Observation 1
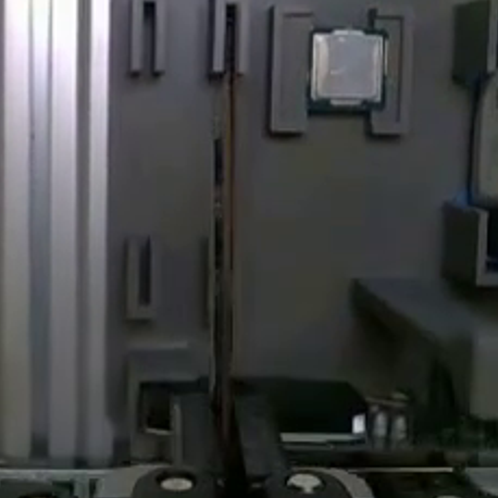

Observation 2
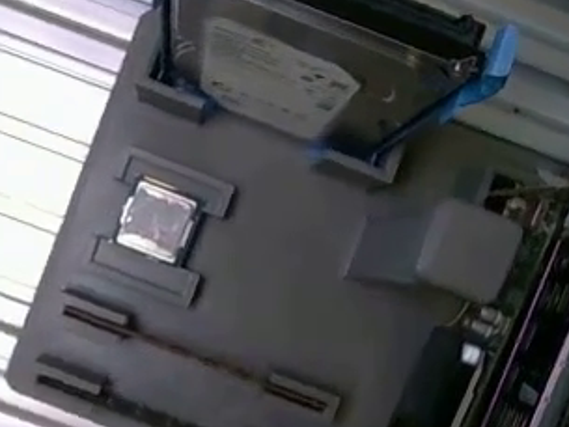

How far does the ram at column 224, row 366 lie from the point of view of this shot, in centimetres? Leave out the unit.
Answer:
37.1
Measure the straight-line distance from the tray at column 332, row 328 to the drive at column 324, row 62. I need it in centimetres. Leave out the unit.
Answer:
15.7
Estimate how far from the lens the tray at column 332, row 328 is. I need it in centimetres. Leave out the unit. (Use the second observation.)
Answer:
37.3
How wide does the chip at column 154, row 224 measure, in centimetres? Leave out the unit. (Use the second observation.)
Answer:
3.5
